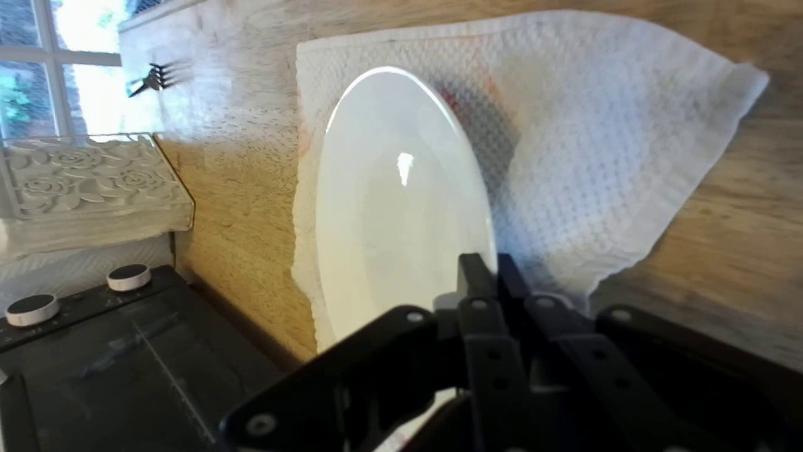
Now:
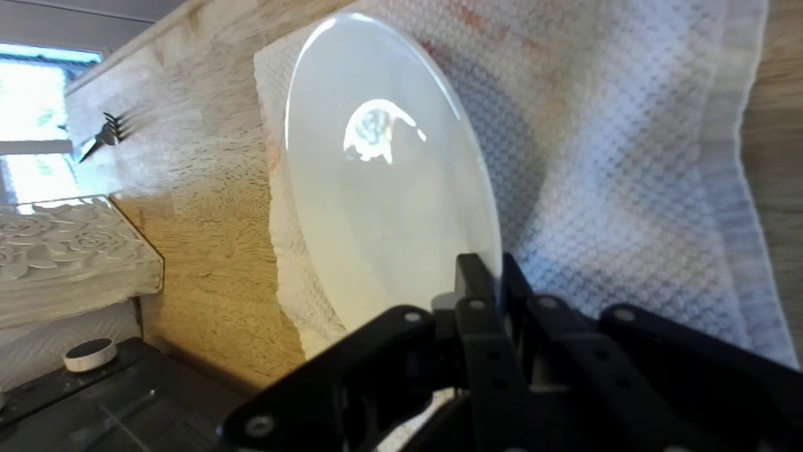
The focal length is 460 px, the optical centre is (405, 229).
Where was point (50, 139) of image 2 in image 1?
[107, 51]
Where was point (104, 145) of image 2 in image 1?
[150, 89]
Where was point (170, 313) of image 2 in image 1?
[197, 249]
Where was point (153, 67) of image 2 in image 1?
[194, 29]
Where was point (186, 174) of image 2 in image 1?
[216, 133]
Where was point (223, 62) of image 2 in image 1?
[252, 43]
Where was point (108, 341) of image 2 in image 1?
[144, 267]
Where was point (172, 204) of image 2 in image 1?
[204, 157]
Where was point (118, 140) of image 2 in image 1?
[161, 87]
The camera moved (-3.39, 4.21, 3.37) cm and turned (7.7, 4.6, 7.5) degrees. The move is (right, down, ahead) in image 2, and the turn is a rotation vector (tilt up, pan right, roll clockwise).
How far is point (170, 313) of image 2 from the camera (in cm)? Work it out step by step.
Same point in image 1: (197, 249)
Lens distortion: small
With the camera's turn undone = (197, 249) rotated by (-7.7, -4.6, -7.5) degrees = (155, 345)
Parallax in y = 345 - 313 = 32 px
Pixels from centre = 345 - 229 = 116 px
Depth = (focal length · move down - pixels from centre · move ahead) / parallax = (460 · 4.21 - 116 · 3.37) / 32 = (1936.6 - 390.92) / 32 = 1545.68 / 32 = 48.3 cm
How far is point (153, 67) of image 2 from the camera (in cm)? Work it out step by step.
Same point in image 1: (194, 29)
Lens distortion: small
With the camera's turn undone = (194, 29) rotated by (-7.7, -4.6, -7.5) degrees = (138, 123)
Parallax in y = 123 - 67 = 56 px
Pixels from centre = 123 - 229 = -106 px
Depth = (focal length · move down - pixels from centre · move ahead) / parallax = (460 · 4.21 - (-106) · 3.37) / 56 = (1936.6 - (-357.22)) / 56 = 2293.82 / 56 = 41.0 cm
